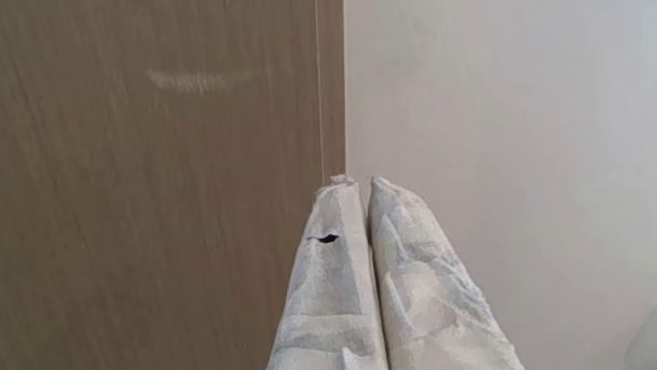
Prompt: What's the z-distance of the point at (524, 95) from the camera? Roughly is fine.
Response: 52 cm

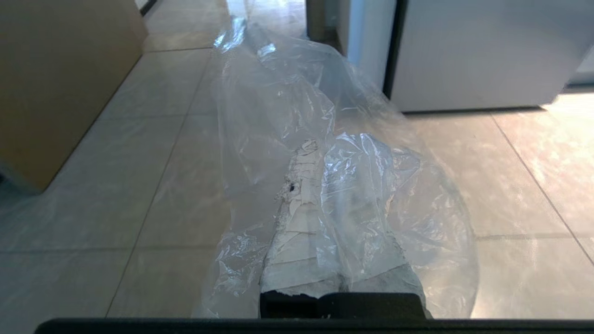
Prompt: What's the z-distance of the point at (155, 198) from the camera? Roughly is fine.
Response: 98 cm

